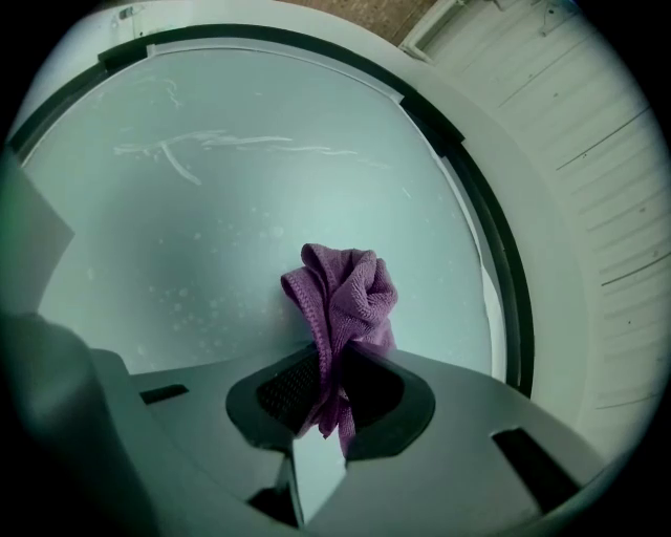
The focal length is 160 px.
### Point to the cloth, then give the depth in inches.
(345, 295), 3.9 inches

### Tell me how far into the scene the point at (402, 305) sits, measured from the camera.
approximately 6.2 inches

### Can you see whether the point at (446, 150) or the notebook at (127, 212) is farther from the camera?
I don't see the notebook anywhere in the frame.

